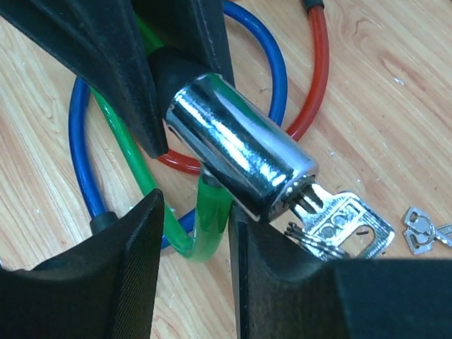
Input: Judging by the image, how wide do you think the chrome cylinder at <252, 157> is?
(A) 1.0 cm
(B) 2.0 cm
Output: (B) 2.0 cm
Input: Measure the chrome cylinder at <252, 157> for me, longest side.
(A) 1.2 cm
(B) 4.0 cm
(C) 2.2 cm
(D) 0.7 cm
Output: (B) 4.0 cm
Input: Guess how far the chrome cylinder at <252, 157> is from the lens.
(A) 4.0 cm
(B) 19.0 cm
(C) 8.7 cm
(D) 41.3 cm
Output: (C) 8.7 cm
